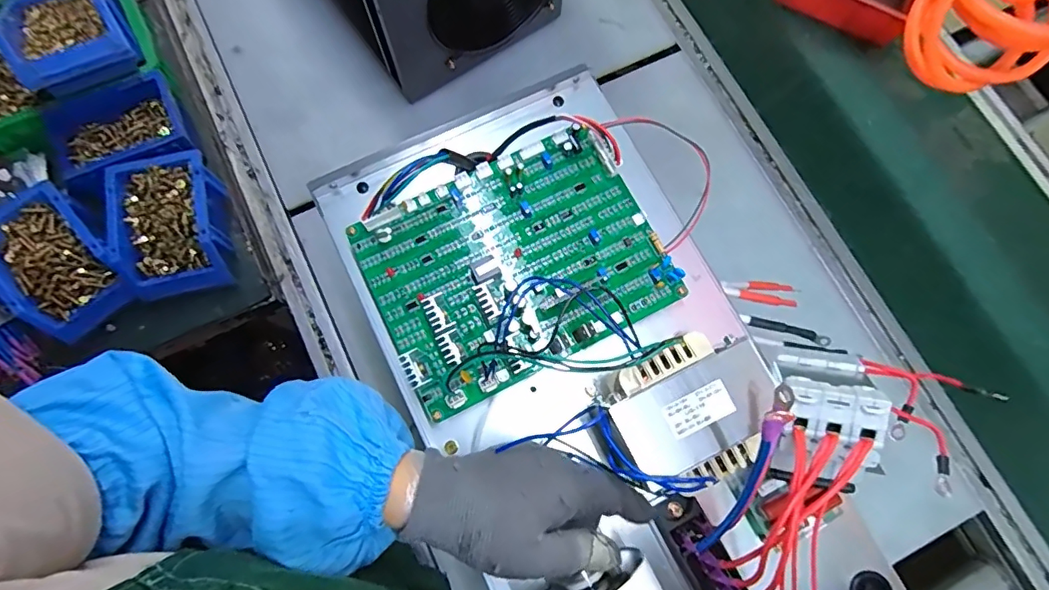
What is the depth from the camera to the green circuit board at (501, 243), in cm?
37.8
